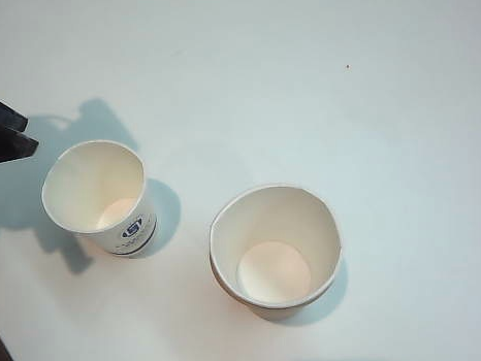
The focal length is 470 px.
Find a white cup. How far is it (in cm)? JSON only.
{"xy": [95, 194], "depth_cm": 38.1}
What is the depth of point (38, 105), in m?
0.474
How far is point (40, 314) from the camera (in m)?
0.384
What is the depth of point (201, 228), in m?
0.387
